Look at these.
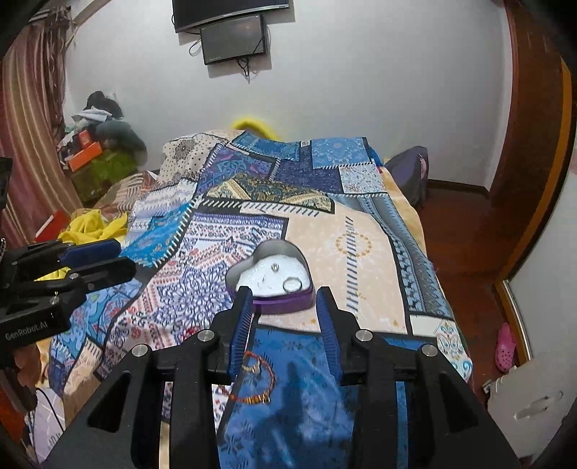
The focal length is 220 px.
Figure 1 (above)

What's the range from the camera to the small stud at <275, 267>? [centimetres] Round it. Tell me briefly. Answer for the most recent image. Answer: Maybe 27 cm.
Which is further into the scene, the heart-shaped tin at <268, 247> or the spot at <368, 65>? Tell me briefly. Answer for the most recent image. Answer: I'd go with the spot at <368, 65>.
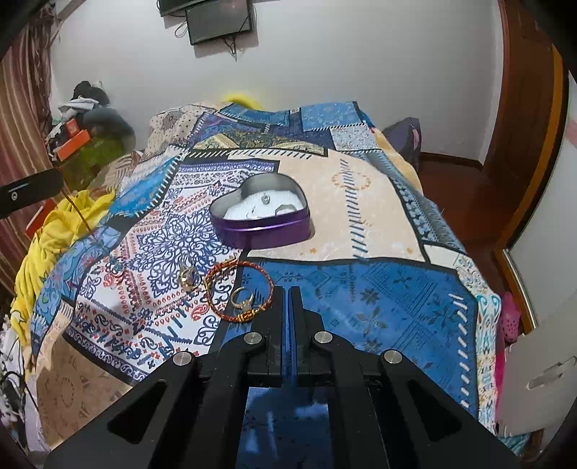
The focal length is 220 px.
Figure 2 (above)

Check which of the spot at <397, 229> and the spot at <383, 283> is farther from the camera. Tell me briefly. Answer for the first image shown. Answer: The spot at <397, 229> is farther.
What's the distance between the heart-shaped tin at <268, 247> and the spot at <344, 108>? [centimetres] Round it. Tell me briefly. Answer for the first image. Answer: The distance is about 131 cm.
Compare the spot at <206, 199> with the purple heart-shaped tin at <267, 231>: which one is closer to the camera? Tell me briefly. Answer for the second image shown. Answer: The purple heart-shaped tin at <267, 231> is nearer.
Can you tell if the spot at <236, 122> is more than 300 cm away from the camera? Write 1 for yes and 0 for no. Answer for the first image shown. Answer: 0
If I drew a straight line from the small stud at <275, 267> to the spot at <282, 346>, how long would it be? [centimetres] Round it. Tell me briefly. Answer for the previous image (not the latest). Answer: The distance is about 10 cm.
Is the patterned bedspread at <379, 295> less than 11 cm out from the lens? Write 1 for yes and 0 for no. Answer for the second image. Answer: 0
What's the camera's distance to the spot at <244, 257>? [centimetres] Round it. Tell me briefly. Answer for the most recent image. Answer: Its depth is about 20 cm.
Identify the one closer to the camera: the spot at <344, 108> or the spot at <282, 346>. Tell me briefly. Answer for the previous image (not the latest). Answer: Going with the spot at <282, 346>.
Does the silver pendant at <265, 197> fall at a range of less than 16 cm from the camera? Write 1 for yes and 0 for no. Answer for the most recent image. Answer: 0
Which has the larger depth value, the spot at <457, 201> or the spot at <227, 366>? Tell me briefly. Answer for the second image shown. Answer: The spot at <457, 201> is further away.
